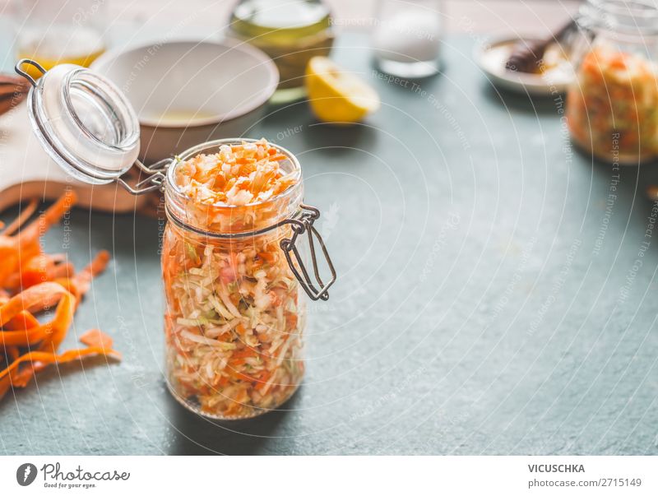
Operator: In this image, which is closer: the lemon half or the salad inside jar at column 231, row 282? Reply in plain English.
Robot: From the camera's viewpoint, the closer of the lemon half and the salad inside jar at column 231, row 282 is the salad inside jar.
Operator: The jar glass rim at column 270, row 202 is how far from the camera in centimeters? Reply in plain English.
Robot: The estimated depth of the jar glass rim at column 270, row 202 from the camera is 63.1 centimeters.
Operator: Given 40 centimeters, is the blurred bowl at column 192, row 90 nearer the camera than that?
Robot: No.
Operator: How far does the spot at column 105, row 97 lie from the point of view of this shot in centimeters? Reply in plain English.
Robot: Along the camera's viewing axis, the spot at column 105, row 97 is 69.0 centimeters out.
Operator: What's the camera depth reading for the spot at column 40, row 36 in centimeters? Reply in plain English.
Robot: The camera is separated from the spot at column 40, row 36 by 101.5 centimeters.
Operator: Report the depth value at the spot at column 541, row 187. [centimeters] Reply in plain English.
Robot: The spot at column 541, row 187 lies at roughly 91.3 centimeters from the camera.
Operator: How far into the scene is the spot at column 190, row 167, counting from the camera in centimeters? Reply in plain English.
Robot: The spot at column 190, row 167 sits 65.8 centimeters from the camera.
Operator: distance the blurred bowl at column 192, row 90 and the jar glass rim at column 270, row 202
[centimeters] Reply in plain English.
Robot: The distance of the blurred bowl at column 192, row 90 from the jar glass rim at column 270, row 202 is about 29.0 centimeters.
